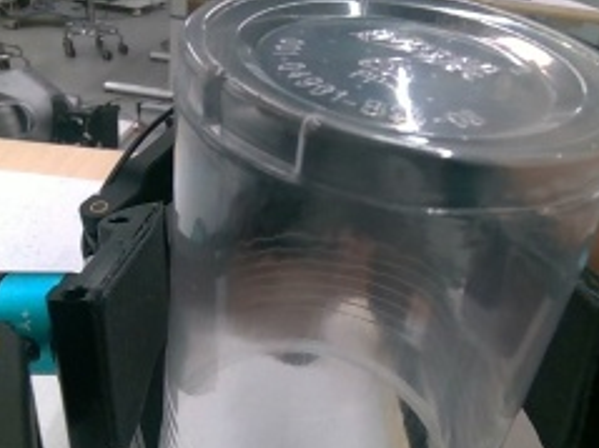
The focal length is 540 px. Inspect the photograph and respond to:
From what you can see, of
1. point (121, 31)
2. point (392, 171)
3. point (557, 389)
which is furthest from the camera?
point (121, 31)

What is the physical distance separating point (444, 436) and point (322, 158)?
0.049 metres

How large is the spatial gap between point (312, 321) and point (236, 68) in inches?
1.38

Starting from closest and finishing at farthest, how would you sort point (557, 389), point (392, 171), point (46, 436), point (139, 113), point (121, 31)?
point (392, 171) → point (557, 389) → point (46, 436) → point (139, 113) → point (121, 31)

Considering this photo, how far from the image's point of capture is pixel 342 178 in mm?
65

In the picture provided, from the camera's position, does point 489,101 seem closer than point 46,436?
Yes

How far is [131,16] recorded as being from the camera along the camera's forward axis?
396.6cm

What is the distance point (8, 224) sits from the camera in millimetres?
411

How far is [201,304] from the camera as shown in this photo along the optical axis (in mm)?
81

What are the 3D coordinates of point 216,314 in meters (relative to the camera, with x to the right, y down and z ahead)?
(-0.012, 0.013, 0.080)

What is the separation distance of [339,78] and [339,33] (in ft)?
0.062

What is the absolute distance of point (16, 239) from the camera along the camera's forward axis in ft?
1.297

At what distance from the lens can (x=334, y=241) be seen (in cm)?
6.9

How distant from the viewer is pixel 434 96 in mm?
76

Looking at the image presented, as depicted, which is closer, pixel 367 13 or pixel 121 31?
pixel 367 13

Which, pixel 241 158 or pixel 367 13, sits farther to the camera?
pixel 367 13

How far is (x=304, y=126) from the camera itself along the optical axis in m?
0.063

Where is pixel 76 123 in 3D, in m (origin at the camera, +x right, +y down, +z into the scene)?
(-0.783, -0.351, 1.862)

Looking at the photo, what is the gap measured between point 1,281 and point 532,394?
90 millimetres

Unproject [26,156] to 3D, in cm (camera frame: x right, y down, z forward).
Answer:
(-27.9, -6.9, 53.9)

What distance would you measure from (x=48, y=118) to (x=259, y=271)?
1.988m

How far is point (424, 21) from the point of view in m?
0.105

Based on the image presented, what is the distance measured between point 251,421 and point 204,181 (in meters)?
0.038
